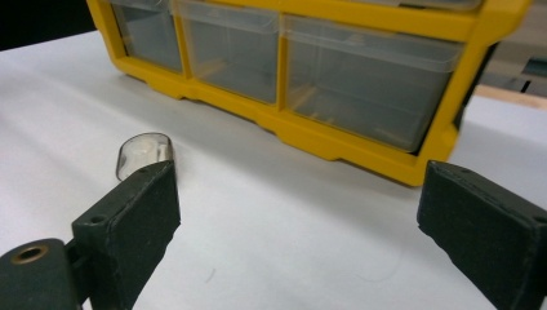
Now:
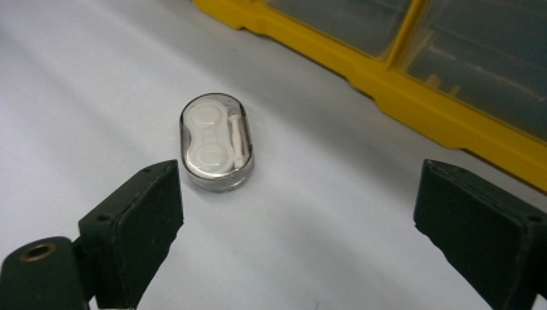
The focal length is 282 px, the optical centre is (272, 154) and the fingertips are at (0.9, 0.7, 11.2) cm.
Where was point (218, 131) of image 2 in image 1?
[149, 156]
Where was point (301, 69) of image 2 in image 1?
[224, 120]
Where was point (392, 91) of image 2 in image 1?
[285, 123]
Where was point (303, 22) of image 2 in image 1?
[223, 87]
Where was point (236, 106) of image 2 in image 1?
[165, 139]
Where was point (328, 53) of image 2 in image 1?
[239, 105]
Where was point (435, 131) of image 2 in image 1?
[320, 149]
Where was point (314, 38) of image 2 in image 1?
[229, 96]
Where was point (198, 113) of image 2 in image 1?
[134, 145]
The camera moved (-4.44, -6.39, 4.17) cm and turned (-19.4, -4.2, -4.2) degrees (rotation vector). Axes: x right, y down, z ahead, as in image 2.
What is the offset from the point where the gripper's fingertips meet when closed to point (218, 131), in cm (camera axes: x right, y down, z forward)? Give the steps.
Match in image 1: (149, 156)
Lens distortion: small
Without the rotation = (149, 156) rotated by (19.4, 4.2, 4.2) degrees = (170, 50)
Disparity in y = 50 - 131 = -81 px
Pixels from centre = 50 - 154 = -104 px
Depth = (focal length · move down - pixels from centre · move ahead) / disparity = (282 · (-6.39) - (-104) · 4.17) / (-81) = (-1801.98 - (-433.68)) / (-81) = -1368.3 / (-81) = 16.9 cm
Right of the camera = (x - centre x) · depth / focal length = (218 - 272) · 16.9 / 282 = -3.2 cm
Down from the camera = (y - centre y) · depth / focal length = (131 - 154) · 16.9 / 282 = -1.4 cm
From the fingertips = (right, down, depth) - fingertips = (-3.2, -1.4, 16.9) - (0.9, 0.7, 11.2) = (-4.1, -2.1, 5.7) cm
Between the fingers? no
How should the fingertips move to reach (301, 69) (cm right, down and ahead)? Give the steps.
Match in image 1: (224, 120)
Lens distortion: small
Without the rotation = (224, 120) rotated by (19.4, 4.2, 4.2) degrees = (248, 13)
Disparity in y = 13 - 69 = -56 px
Pixels from centre = 13 - 154 = -141 px
Depth = (focal length · move down - pixels from centre · move ahead) / disparity = (282 · (-6.39) - (-141) · 4.17) / (-56) = (-1801.98 - (-587.97)) / (-56) = -1214.01 / (-56) = 21.7 cm
Right of the camera = (x - centre x) · depth / focal length = (301 - 272) · 21.7 / 282 = 2.2 cm
Down from the camera = (y - centre y) · depth / focal length = (69 - 154) · 21.7 / 282 = -6.5 cm
From the fingertips = (right, down, depth) - fingertips = (2.2, -6.5, 21.7) - (0.9, 0.7, 11.2) = (1.3, -7.2, 10.5) cm
Between the fingers? no
